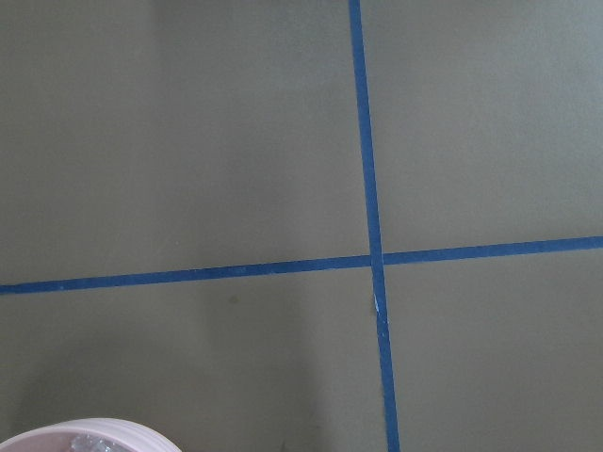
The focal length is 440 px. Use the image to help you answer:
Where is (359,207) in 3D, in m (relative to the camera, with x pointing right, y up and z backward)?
(0.050, 0.015, -0.385)

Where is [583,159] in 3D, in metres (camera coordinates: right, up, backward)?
(0.241, 0.056, -0.372)

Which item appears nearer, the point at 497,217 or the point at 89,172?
the point at 497,217

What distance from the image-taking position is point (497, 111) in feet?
1.248

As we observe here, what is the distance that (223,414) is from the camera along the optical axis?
1.255 ft

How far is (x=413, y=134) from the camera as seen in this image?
1.264ft

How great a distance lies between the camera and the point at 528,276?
1.213 feet

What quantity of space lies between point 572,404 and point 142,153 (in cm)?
43.3

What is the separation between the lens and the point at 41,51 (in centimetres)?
42.0

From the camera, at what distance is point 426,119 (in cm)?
38.5

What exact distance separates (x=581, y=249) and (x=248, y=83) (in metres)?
0.325

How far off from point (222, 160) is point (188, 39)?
121 mm

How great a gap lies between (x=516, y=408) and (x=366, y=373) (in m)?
0.127

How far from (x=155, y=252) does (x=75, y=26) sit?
234mm

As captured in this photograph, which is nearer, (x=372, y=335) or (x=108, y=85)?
(x=372, y=335)

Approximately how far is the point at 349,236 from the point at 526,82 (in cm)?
20.5

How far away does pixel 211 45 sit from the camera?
15.97 inches

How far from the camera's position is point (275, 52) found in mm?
400

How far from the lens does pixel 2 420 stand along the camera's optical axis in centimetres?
39.8

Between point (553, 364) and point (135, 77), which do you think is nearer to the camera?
point (553, 364)

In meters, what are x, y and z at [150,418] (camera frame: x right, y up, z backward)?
(-0.136, -0.173, -0.388)
